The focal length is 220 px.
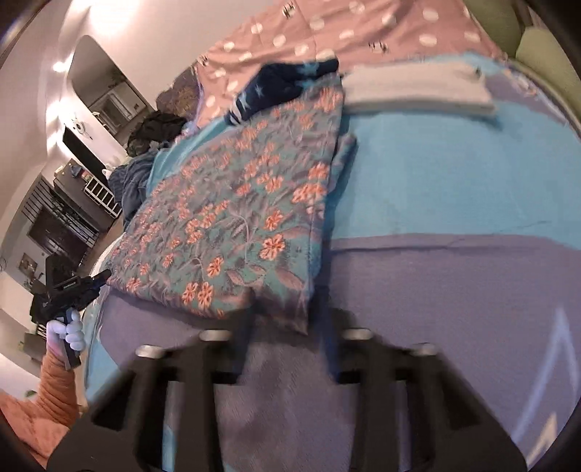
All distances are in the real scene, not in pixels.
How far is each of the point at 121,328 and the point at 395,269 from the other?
0.319 m

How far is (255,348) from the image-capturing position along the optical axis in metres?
0.125

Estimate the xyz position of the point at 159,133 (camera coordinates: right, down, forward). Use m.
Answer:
(-0.786, -0.621, 1.079)

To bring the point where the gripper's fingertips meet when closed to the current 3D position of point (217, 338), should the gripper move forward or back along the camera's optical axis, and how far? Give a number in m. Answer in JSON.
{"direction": "back", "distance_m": 0.050}

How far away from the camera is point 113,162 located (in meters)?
2.315

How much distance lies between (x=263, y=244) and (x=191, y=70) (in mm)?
1492

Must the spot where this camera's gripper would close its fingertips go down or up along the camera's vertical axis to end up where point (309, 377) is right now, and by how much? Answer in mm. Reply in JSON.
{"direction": "down", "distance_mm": 39}

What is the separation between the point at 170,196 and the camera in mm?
346

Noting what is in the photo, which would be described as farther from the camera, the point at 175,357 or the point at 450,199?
the point at 450,199

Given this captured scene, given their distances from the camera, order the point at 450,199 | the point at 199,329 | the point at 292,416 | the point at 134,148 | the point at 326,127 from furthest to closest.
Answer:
the point at 134,148
the point at 326,127
the point at 199,329
the point at 450,199
the point at 292,416

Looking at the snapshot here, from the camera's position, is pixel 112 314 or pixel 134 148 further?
pixel 134 148

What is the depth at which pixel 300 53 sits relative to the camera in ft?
2.315

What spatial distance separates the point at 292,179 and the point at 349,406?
16.5cm

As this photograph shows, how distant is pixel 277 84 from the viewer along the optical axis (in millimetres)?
358

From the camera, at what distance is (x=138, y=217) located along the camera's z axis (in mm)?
381

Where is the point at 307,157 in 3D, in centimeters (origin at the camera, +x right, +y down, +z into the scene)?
(1.6, -7.0, 19.1)

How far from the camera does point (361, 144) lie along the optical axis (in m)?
0.193

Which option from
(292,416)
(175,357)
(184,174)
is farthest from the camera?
(184,174)

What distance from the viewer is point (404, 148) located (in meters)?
0.167

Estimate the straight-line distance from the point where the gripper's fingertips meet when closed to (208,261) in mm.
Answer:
86

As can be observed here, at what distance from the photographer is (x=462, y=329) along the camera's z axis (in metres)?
0.081

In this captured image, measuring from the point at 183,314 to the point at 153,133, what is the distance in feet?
4.460

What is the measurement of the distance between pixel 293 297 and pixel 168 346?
0.135 meters

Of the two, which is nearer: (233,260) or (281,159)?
(233,260)

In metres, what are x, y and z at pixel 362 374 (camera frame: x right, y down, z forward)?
(0.025, 0.047, 0.063)

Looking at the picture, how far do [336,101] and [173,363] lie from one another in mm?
289

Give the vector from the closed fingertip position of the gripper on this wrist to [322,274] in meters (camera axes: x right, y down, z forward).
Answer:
(0.019, -0.013, 0.008)
